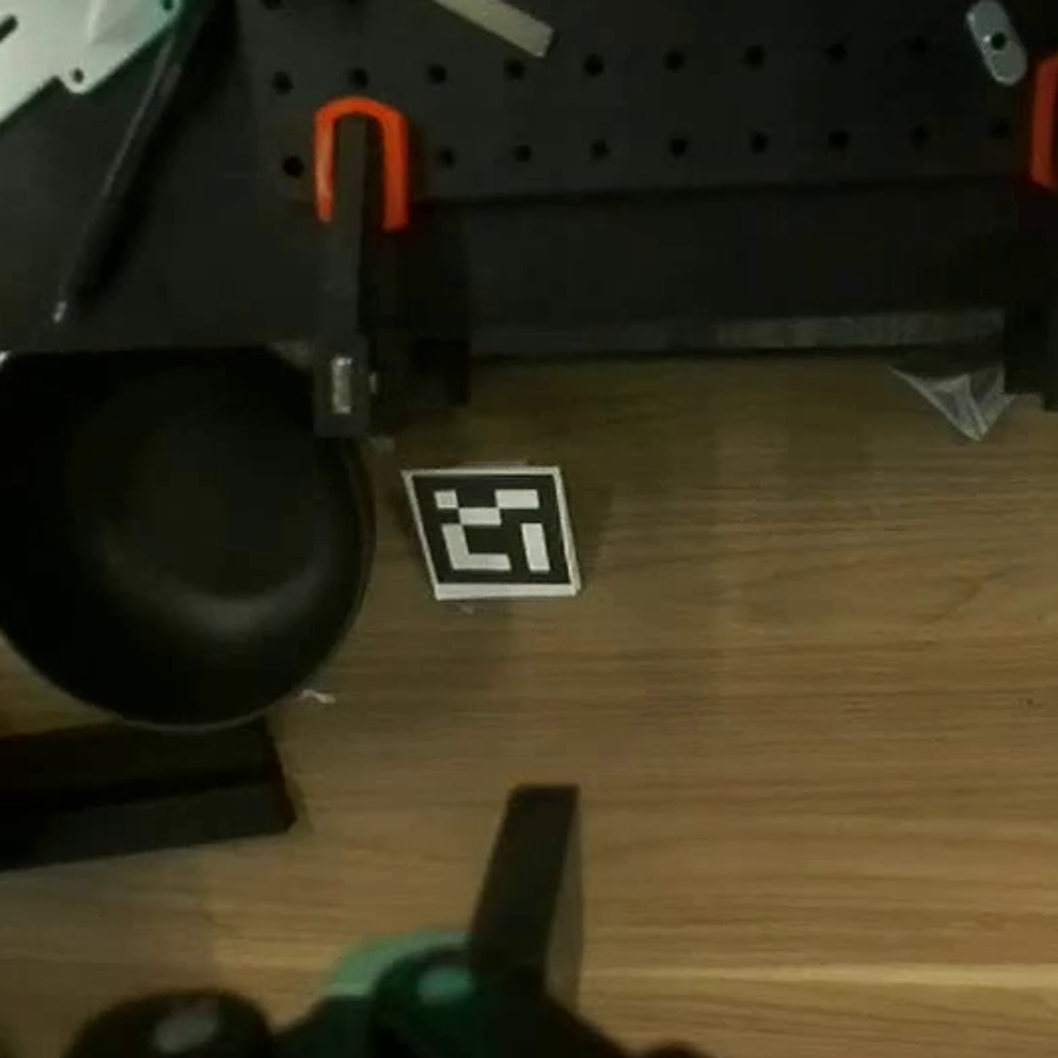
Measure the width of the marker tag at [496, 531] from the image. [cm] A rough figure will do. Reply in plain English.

The true width of the marker tag at [496, 531] is 7 cm.

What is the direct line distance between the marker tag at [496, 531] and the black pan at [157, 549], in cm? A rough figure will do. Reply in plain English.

The black pan at [157, 549] lies at a distance from the marker tag at [496, 531] of about 16 cm.

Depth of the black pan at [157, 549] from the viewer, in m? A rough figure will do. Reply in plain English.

The black pan at [157, 549] has a depth from the camera of 0.65 m.

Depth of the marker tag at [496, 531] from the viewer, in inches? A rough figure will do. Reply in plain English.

In camera coordinates, the marker tag at [496, 531] has a depth of 24 in.

